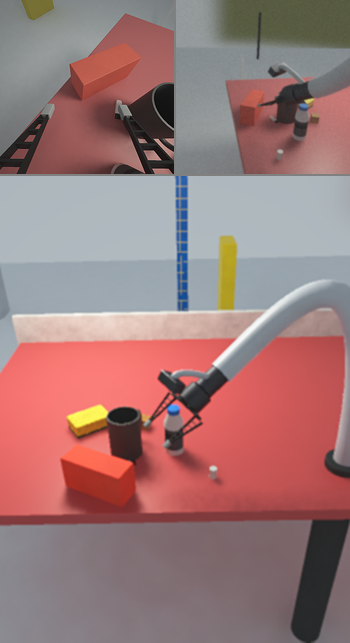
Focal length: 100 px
Operator: Tell me if the block seen at <102, 70> is beyond 9 cm from the camera. Write 1 for yes and 0 for no.
Robot: 1
Operator: Camera distance of the USB stick seen at <116, 111>?
Robot: ~24.0 cm
Operator: Out of the point at <12, 139> and the point at <142, 7>, which one is the farther away?
Robot: the point at <142, 7>
Operator: Given the point at <61, 96> and the point at <166, 36>, return the one closer to the camera.
Robot: the point at <61, 96>
Operator: What's the z-distance of the point at <116, 135> from the camera?
Robot: ~22.2 cm
Operator: From this vantage point, how far off is the point at <29, 139>?
Robot: ~20.5 cm
Operator: Range to the point at <173, 63>?
Robot: ~34.2 cm
Operator: Length of the straight line joining the USB stick seen at <116, 111> and the block seen at <102, 70>?
Robot: ~10.8 cm
